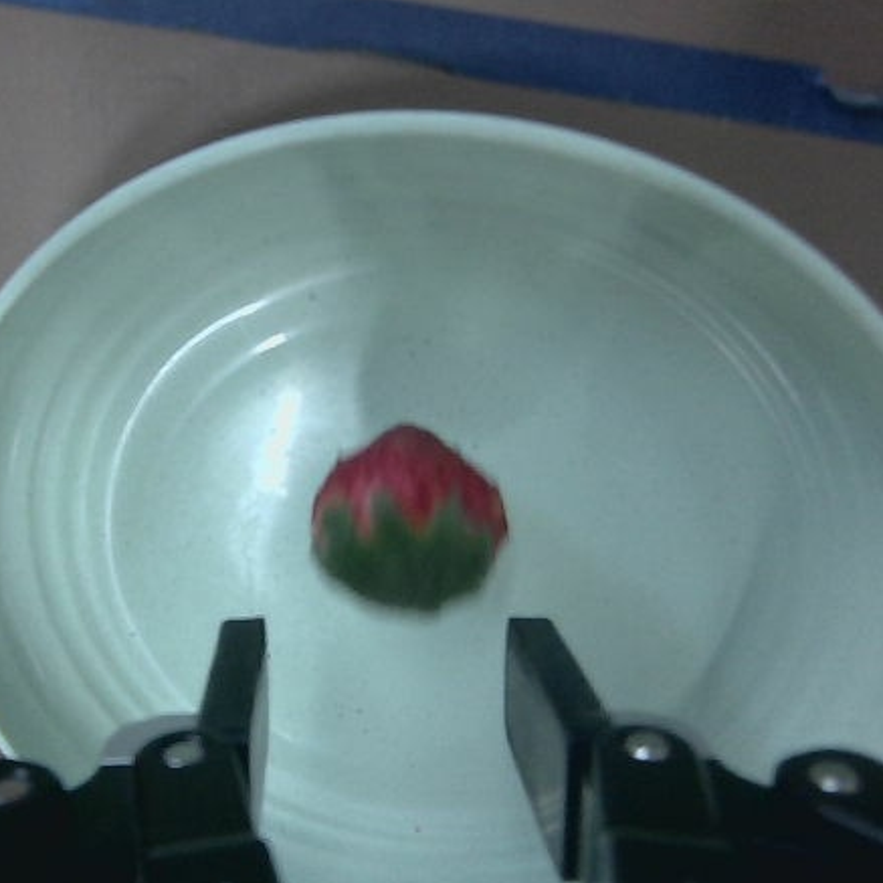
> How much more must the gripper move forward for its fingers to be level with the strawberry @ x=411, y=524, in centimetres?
1.6
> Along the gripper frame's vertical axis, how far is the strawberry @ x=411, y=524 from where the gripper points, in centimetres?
up 2.1
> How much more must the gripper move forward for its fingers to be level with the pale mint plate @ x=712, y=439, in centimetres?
1.9
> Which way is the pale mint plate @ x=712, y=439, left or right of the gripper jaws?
right
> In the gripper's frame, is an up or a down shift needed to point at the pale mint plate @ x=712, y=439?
up
